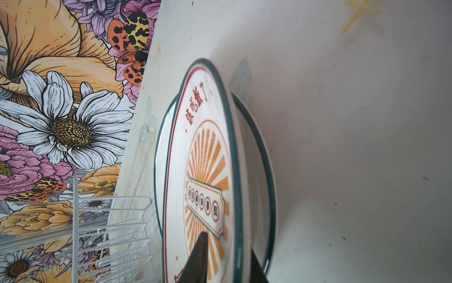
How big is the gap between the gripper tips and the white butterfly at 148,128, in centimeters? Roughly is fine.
30 cm
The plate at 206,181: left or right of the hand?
left
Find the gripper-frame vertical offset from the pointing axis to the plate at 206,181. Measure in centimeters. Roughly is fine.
up 1 cm
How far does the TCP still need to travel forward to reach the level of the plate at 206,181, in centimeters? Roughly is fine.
4 cm
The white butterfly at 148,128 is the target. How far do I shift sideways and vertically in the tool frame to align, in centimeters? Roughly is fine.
left 15 cm and down 3 cm
